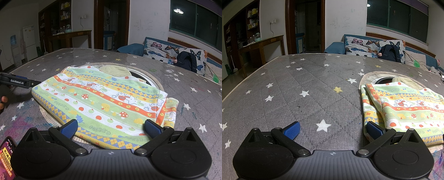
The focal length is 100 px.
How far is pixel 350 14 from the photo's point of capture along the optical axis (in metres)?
1.379

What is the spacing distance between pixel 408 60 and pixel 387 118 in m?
1.940

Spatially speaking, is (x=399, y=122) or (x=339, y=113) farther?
(x=339, y=113)

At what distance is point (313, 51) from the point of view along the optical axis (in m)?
2.953

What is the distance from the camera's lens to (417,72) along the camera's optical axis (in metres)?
0.379

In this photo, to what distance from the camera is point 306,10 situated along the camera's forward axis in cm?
264.4

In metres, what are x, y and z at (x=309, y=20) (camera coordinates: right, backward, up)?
(-0.858, -2.864, 2.725)

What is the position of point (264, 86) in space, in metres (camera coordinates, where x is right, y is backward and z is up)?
(-0.202, -0.251, 0.031)

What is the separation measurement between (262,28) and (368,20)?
2.441 metres

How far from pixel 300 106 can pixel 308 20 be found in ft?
12.906

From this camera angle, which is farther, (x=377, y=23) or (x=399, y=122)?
(x=377, y=23)

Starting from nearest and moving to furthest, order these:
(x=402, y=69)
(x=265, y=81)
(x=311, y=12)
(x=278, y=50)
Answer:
(x=265, y=81) → (x=402, y=69) → (x=278, y=50) → (x=311, y=12)

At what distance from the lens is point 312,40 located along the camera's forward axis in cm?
314.8

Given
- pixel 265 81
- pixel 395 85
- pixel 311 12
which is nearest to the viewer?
pixel 395 85

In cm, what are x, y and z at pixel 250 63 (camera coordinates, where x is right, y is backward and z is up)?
(-250.3, -224.6, 100.3)

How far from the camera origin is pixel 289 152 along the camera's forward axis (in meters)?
0.056

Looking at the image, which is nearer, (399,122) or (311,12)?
(399,122)

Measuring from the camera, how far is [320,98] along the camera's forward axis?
0.682ft

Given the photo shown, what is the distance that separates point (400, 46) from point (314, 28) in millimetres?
2862

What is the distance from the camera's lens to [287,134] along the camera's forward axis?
0.101m

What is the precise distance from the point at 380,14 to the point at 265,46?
9.127 ft

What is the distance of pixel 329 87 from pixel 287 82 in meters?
0.119

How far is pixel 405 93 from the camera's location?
0.626 feet
